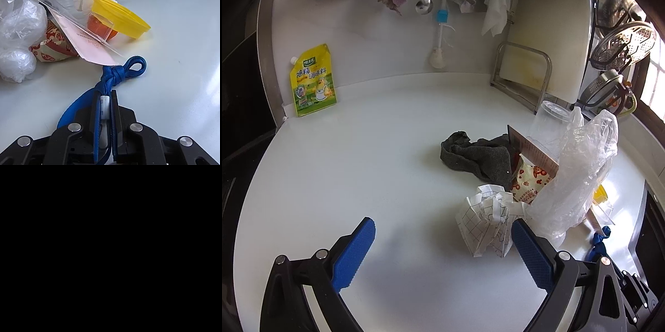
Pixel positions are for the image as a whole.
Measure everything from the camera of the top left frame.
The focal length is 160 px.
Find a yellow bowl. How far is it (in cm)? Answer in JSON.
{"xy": [121, 18], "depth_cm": 16.3}
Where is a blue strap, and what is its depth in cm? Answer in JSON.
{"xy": [121, 69], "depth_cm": 14.3}
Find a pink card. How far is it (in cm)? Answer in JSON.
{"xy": [84, 41], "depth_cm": 15.7}
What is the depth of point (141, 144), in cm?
6.4
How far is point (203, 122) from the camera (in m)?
0.11
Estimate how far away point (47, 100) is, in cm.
13.6
